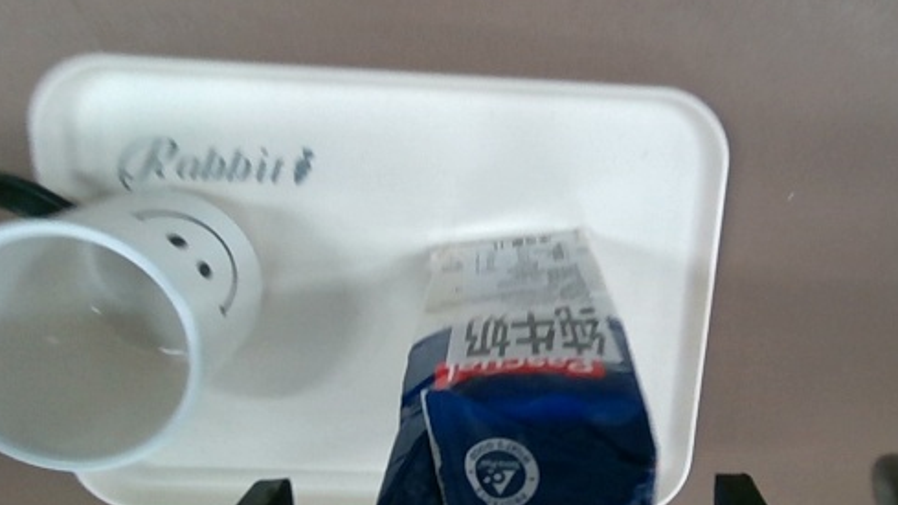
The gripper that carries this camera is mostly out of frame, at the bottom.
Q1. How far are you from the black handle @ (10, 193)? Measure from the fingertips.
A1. 26.3 centimeters.

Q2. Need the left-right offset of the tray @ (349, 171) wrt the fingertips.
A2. Left by 7.9 centimeters.

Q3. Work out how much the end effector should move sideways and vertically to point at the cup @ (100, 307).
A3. Left by 19.1 centimeters, up by 0.6 centimeters.

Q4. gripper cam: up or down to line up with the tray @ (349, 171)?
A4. Up.

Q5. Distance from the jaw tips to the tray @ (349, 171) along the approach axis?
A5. 16.8 centimeters.

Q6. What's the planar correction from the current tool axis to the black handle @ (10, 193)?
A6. Left by 21.4 centimeters, up by 5.9 centimeters.

